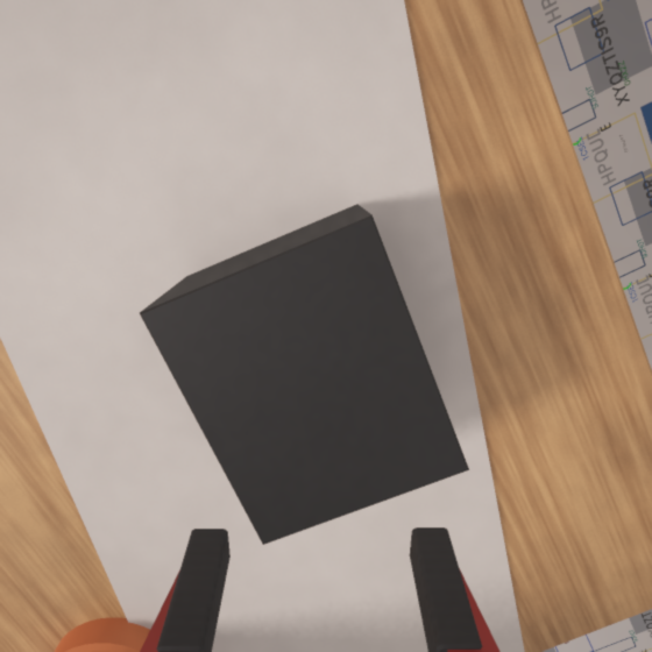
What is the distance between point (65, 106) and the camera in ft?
0.832

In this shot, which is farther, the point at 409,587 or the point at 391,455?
the point at 409,587

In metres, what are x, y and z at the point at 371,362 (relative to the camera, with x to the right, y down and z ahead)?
(0.018, 0.015, 0.209)

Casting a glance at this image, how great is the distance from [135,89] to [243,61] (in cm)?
5.4

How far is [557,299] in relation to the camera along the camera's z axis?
28.7 centimetres

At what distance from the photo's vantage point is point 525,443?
0.311 metres

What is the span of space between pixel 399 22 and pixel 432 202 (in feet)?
0.278

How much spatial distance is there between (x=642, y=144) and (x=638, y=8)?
0.236m

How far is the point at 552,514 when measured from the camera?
32.5 centimetres

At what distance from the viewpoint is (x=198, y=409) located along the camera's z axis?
0.214 metres

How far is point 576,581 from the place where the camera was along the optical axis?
340 mm

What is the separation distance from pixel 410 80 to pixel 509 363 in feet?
0.525

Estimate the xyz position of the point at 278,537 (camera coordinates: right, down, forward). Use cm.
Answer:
(-2.1, 9.4, 23.2)

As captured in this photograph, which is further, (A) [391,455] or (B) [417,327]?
(B) [417,327]

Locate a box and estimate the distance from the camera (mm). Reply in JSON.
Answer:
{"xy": [307, 375], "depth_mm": 210}

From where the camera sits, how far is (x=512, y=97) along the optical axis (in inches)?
10.14

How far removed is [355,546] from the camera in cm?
32.7

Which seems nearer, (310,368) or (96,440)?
(310,368)
